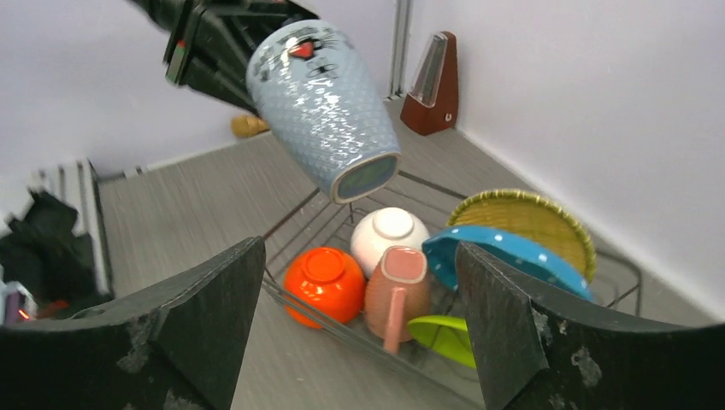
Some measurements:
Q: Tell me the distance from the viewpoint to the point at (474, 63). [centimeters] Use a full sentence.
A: The camera sees the point at (474, 63) at a depth of 75.8 centimeters.
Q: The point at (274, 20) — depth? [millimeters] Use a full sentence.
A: The range from the camera to the point at (274, 20) is 286 millimeters.
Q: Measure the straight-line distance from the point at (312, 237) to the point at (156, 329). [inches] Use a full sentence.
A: As the crow flies, the point at (312, 237) to the point at (156, 329) is 20.6 inches.
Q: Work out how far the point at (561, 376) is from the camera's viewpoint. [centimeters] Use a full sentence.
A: The distance between the lens and the point at (561, 376) is 7.0 centimeters.
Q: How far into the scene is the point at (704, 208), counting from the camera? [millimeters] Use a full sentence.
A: The point at (704, 208) is at a depth of 500 millimeters.
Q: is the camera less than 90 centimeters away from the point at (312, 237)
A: Yes.
